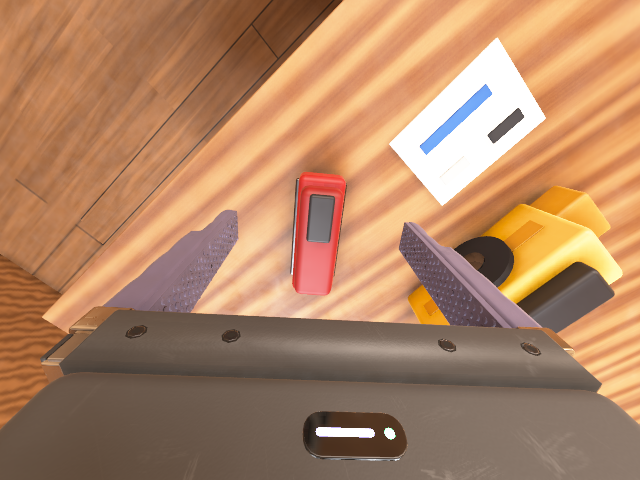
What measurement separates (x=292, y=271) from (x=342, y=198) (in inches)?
6.05

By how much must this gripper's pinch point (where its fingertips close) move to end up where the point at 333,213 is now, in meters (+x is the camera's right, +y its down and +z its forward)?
(0.015, -0.024, 0.104)

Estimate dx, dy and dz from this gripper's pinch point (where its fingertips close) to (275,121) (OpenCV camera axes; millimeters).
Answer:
(-57, -141, 124)

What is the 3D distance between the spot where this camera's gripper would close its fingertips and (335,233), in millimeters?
121

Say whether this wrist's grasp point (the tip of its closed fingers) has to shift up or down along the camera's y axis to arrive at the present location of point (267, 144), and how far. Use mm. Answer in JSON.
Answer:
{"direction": "up", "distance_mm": 116}

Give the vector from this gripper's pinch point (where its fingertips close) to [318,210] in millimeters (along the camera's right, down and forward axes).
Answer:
(-2, -27, 100)

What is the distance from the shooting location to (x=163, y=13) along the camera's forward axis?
87.7 cm

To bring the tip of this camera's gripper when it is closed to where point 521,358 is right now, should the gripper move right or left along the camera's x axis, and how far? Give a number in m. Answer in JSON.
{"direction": "right", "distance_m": 0.053}

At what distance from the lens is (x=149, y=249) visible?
398mm

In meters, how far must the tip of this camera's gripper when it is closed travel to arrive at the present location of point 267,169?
0.18

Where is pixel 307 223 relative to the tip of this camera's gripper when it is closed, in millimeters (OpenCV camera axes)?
(-16, -12, 110)

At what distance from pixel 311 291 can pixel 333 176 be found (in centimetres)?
15.5

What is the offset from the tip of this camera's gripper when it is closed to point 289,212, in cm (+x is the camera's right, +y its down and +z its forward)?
(-4.5, -3.2, 17.2)

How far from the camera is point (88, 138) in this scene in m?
1.02

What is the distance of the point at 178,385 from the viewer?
0.06 metres

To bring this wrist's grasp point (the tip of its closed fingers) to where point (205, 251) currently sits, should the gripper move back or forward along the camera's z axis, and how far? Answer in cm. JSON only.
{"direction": "back", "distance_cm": 6.8}

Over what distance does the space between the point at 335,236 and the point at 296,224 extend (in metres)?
0.06

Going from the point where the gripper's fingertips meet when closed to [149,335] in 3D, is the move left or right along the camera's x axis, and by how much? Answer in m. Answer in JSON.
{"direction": "left", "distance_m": 0.044}

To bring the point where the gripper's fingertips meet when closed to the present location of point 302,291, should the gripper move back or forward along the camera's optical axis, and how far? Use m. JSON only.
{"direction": "forward", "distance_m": 0.151}

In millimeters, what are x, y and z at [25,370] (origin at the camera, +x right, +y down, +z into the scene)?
(-1158, 513, 1039)
